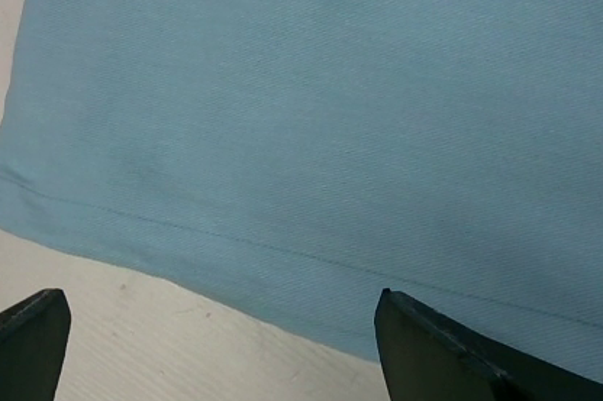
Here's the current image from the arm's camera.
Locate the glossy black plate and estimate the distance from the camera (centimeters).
Can't see any glossy black plate.
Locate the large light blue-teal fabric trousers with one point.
[368, 67]
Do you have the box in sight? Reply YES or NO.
NO.
